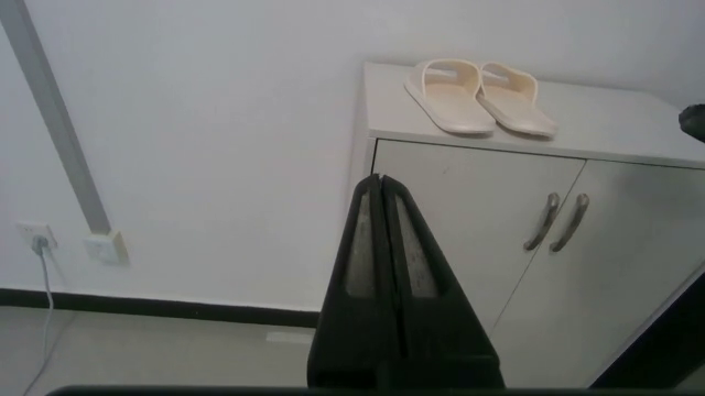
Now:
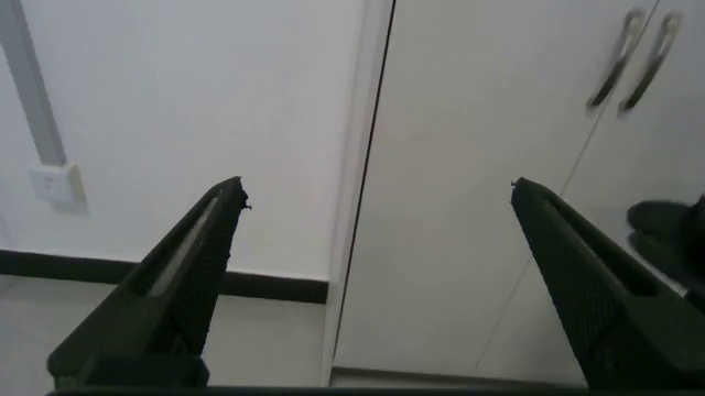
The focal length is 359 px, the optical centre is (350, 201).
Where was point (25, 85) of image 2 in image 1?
[75, 181]
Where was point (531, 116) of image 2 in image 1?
[479, 255]
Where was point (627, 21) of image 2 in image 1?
[549, 199]
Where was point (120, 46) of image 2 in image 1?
[149, 148]
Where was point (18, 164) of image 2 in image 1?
[72, 234]
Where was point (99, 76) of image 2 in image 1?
[133, 170]
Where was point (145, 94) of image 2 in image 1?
[172, 182]
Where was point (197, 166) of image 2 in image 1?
[218, 232]
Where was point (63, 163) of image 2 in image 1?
[108, 232]
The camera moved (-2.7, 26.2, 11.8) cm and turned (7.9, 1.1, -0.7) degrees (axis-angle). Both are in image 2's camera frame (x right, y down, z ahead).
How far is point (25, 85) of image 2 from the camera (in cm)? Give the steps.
In image 1: (75, 181)
Lens distortion: small
Corrected for the turn = (75, 181) rotated by (-7.9, -1.1, 0.7) degrees = (64, 227)
Parallax in y = 227 - 85 = 142 px
Pixels from centre = 227 - 201 = 26 px
Depth = (focal length · move down - pixels from centre · move ahead) / parallax = (359 · 26.2 - 26 · 11.8) / 142 = (9405.8 - 306.8) / 142 = 9099 / 142 = 64.1 cm
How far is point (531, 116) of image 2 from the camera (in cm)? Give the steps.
In image 1: (479, 255)
Lens distortion: small
Corrected for the turn = (479, 255) rotated by (-7.9, -1.1, 0.7) degrees = (474, 308)
Parallax in y = 308 - 116 = 192 px
Pixels from centre = 308 - 201 = 107 px
Depth = (focal length · move down - pixels from centre · move ahead) / parallax = (359 · 26.2 - 107 · 11.8) / 192 = (9405.8 - 1262.6) / 192 = 8143.2 / 192 = 42.4 cm
